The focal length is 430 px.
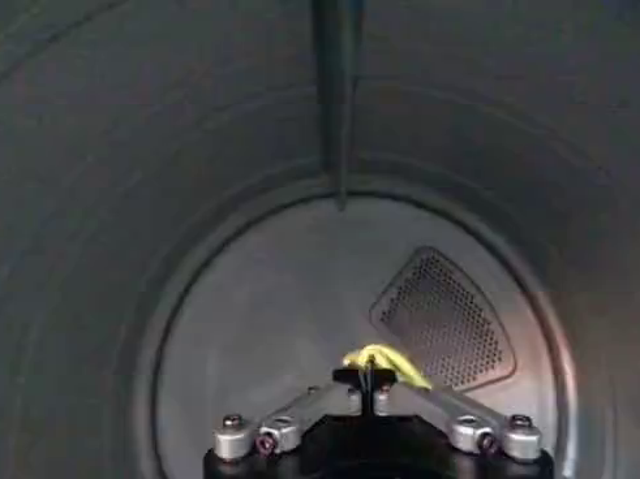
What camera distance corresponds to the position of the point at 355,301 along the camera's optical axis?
0.690 metres

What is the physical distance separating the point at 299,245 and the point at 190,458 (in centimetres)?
35.7

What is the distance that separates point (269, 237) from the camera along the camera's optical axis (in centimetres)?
67.3

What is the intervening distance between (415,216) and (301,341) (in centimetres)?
26.6

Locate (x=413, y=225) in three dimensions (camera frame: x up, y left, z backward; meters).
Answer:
(0.021, -0.147, -0.666)

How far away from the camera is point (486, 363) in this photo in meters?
0.646

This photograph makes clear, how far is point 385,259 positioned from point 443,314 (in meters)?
0.127

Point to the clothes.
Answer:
[379,357]

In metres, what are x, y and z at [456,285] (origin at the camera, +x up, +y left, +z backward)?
(-0.073, -0.217, -0.669)

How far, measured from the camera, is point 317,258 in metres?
0.685

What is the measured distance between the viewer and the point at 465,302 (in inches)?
26.12

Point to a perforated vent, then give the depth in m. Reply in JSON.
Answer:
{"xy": [442, 319], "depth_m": 0.670}

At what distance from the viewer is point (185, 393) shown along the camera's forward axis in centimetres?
66.4

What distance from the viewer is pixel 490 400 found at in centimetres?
62.7

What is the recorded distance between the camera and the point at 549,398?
0.613 meters

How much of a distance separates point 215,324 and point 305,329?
0.140m
